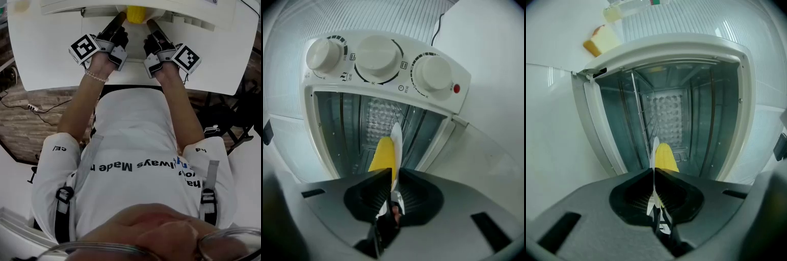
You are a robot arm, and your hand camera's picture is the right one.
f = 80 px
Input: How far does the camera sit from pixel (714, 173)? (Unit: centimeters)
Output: 17 centimeters
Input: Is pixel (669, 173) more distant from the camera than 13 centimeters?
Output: no
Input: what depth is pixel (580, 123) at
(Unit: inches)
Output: 4 inches
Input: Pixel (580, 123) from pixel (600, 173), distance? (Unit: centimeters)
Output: 10 centimeters
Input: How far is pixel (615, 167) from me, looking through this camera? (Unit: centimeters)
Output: 14 centimeters
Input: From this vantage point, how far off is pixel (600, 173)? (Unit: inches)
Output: 5 inches
